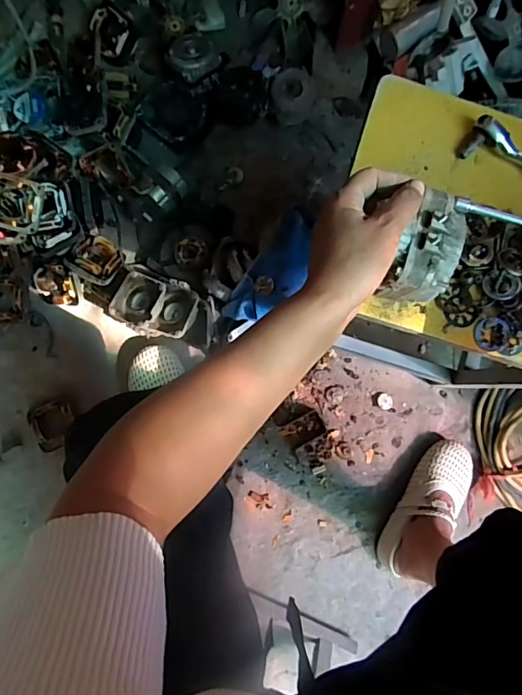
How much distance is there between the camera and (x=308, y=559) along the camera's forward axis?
833 millimetres

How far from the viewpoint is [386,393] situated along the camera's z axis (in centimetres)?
88.1

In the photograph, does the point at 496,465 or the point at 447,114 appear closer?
the point at 447,114

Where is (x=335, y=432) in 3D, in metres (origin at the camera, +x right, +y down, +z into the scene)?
(0.137, 0.157, 0.861)

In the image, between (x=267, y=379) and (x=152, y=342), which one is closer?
(x=267, y=379)

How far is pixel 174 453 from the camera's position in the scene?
1.015 feet

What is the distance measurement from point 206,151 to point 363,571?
2.680 ft

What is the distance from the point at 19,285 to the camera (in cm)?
84.6

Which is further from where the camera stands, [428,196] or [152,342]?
[152,342]

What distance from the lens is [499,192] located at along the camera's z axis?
0.468 metres

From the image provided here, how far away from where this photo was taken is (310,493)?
2.802 feet

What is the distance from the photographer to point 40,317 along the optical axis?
867mm

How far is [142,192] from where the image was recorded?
0.817 metres

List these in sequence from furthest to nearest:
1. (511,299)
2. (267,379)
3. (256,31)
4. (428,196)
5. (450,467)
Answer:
1. (256,31)
2. (450,467)
3. (511,299)
4. (428,196)
5. (267,379)

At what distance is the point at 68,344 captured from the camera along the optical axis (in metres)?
0.859

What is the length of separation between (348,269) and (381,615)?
738mm

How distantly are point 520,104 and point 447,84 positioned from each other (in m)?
0.142

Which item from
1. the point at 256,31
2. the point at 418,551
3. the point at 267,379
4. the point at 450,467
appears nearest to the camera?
the point at 267,379

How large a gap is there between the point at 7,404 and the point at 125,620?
0.694 meters

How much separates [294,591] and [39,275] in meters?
0.715

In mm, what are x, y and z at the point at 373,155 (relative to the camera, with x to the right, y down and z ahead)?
(109, -186, 462)

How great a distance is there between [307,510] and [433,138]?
2.084 ft

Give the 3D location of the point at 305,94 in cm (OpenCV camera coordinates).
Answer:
(8.2, -45.8, 86.6)
